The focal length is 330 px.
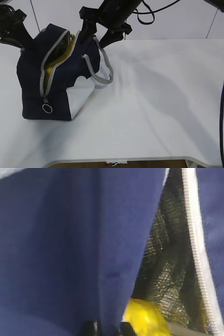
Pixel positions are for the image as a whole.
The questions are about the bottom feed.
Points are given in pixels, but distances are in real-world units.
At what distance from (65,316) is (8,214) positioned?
0.046m

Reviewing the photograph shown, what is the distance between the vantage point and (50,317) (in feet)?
0.429

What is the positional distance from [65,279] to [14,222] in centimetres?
3.0

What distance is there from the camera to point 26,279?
0.130 meters

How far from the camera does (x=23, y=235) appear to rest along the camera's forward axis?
0.127 meters

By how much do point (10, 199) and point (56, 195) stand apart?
0.017 m

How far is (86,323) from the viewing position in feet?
0.369

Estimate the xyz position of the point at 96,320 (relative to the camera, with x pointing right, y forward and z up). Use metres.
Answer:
(-0.006, 0.123, -0.026)

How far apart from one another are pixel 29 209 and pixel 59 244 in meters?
0.018

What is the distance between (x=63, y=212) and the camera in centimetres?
12.4

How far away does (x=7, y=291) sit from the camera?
130mm

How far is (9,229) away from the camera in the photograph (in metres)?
0.126

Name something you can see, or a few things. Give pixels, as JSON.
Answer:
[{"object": "lumpy yellow pear", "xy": [149, 332]}]

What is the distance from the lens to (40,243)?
0.128m

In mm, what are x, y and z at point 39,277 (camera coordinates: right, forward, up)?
(-29, 130, -10)
